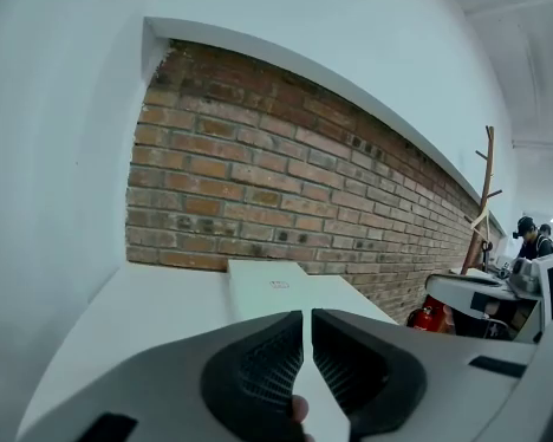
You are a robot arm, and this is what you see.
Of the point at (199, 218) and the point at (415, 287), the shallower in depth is the point at (199, 218).
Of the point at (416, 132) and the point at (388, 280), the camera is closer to the point at (416, 132).
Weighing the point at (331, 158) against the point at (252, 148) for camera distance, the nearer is the point at (252, 148).
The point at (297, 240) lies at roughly 631 mm from the camera.
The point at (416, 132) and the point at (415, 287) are 1020 mm apart.
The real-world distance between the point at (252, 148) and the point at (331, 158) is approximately 280 mm.
